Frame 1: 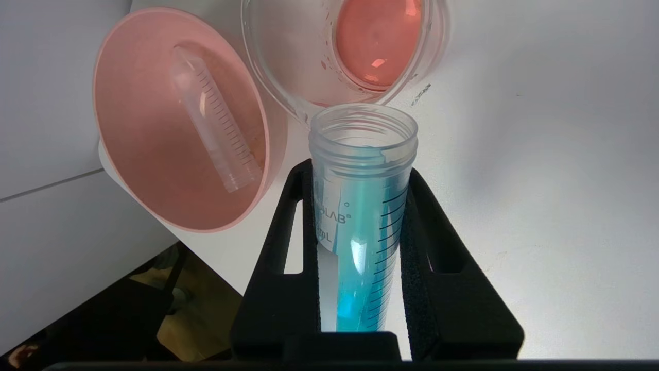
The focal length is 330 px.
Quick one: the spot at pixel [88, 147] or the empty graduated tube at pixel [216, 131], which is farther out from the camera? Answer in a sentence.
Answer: The spot at pixel [88, 147] is the farther one.
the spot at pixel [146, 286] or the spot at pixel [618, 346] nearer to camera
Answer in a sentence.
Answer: That would be the spot at pixel [618, 346].
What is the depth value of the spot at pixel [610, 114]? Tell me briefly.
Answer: Roughly 19 cm.
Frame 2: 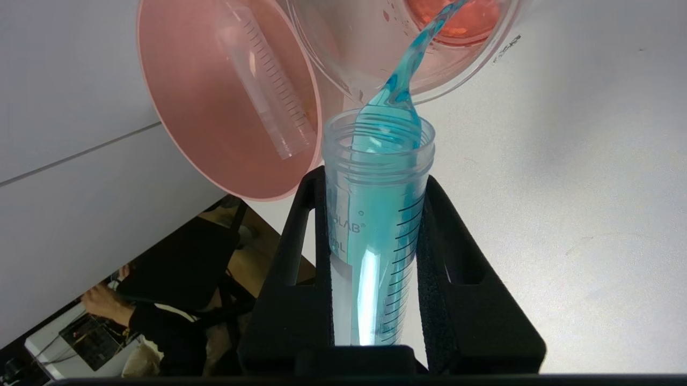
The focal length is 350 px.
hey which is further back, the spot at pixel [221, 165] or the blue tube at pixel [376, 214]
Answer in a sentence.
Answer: The spot at pixel [221, 165] is the farther one.
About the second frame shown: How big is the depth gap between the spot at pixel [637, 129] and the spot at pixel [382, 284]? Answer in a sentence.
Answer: The spot at pixel [637, 129] is farther by 7 cm.
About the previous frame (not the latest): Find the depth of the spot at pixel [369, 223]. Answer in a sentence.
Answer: I'd say 10 cm.
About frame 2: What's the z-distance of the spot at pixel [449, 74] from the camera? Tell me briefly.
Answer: 22 cm, roughly.
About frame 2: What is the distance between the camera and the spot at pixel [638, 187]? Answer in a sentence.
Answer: It's about 19 cm away.
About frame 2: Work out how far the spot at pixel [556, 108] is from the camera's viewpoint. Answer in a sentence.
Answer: The depth is 20 cm.
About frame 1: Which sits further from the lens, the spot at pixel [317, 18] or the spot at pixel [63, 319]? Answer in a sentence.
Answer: The spot at pixel [63, 319] lies farther out.
